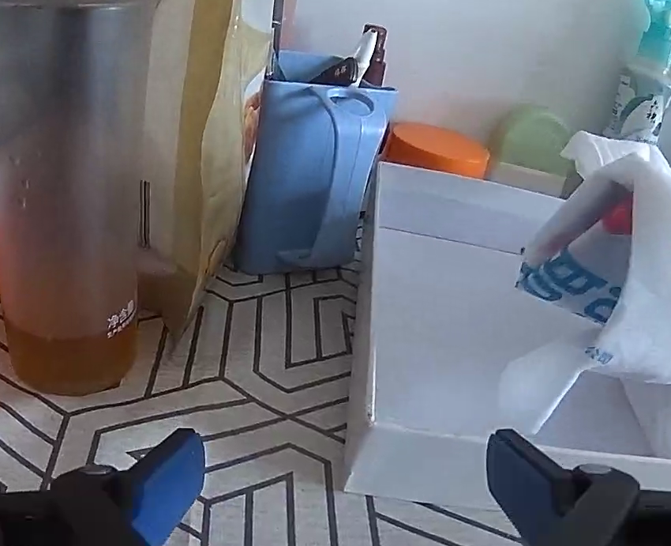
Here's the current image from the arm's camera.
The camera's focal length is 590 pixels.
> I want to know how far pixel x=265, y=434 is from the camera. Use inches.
8.4 in
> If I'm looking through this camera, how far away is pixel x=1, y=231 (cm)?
18.2 cm
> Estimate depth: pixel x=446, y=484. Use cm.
19.0 cm
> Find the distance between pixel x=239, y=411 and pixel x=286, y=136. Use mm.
119 mm
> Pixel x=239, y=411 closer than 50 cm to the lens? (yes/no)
yes
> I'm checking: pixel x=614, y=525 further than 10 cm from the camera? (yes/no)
no
